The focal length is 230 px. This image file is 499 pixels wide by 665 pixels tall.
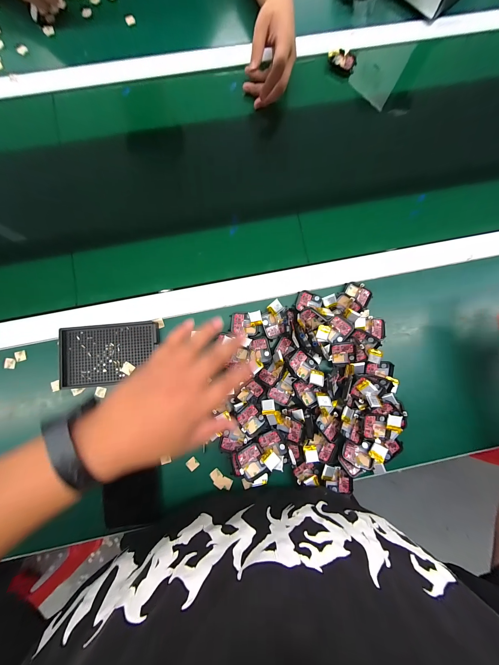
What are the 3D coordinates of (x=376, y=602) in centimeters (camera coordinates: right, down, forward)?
(9.8, 20.9, 17.4)

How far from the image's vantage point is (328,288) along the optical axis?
36.6 cm

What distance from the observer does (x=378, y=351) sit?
0.330 metres

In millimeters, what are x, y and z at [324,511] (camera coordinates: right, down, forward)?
(89, 214, 269)

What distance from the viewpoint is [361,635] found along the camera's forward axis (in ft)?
0.513

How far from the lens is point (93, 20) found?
0.430m

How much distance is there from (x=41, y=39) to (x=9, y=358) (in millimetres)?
602

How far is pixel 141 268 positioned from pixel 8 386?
0.897 feet

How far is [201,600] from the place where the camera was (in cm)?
17.3

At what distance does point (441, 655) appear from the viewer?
15.2 centimetres

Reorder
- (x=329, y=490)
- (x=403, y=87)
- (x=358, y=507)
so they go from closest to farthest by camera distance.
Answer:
(x=358, y=507), (x=329, y=490), (x=403, y=87)

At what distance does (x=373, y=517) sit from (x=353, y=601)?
117 millimetres

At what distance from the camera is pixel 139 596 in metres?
0.180

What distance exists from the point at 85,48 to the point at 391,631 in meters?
0.873

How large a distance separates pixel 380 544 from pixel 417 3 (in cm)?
87.8

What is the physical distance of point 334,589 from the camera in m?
0.179

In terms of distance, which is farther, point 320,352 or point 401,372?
point 401,372

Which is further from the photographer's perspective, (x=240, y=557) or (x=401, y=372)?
(x=401, y=372)

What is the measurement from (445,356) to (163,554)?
50.8 cm

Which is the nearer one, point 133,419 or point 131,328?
point 133,419

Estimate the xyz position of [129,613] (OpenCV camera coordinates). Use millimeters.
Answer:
(-90, 212, 170)

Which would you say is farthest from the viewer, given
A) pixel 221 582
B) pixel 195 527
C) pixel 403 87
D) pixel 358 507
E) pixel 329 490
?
pixel 403 87

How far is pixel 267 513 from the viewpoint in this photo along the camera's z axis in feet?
0.868
